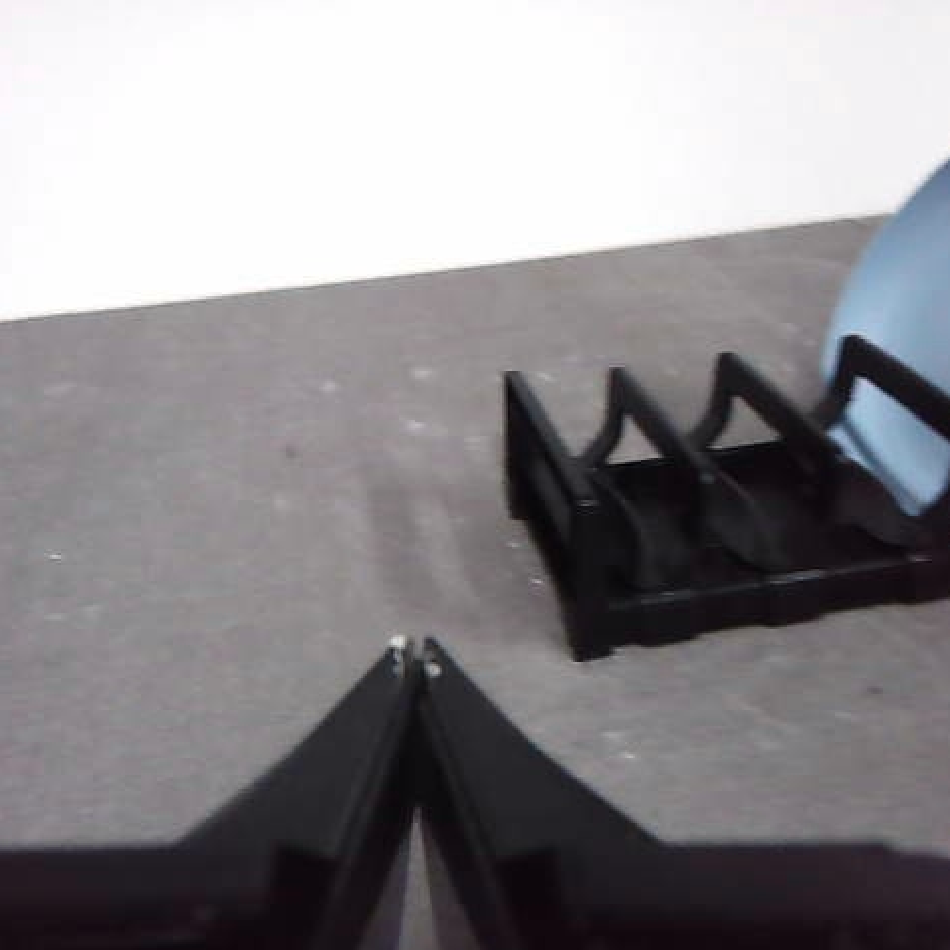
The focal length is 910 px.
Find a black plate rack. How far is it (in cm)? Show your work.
Location: (674, 545)
Edges: (749, 365), (793, 621)
Apparent span = √((793 − 749)² + (621 − 365)²) = 260 px
Physical span ≈ 11.7 cm
Distance from the camera = focal length × physical span / apparent span = 910 × 11.7 / 260 = 41.0 cm
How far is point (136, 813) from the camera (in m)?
0.33
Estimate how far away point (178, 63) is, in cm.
68.7
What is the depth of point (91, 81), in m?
0.69
